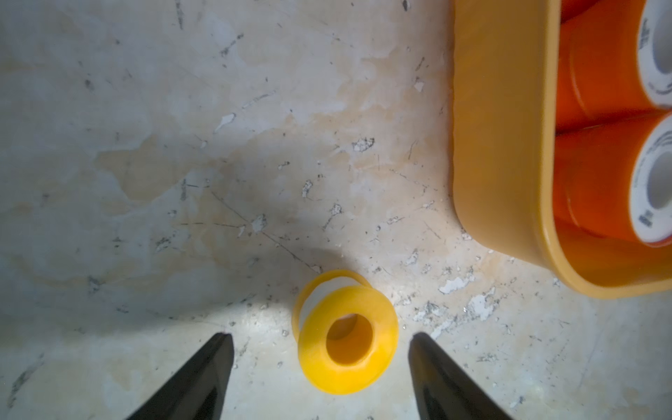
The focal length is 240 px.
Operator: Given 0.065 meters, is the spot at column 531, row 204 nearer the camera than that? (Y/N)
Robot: N.
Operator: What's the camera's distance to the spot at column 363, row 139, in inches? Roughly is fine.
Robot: Depth: 6 inches.
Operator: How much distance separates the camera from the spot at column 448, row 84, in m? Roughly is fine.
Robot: Its depth is about 0.16 meters.
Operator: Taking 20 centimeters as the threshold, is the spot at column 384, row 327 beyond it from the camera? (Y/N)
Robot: N.
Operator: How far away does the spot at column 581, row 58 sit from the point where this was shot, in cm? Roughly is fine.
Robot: About 14 centimeters from the camera.
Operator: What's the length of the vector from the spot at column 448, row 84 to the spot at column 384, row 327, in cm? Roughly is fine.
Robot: Around 15 centimeters.
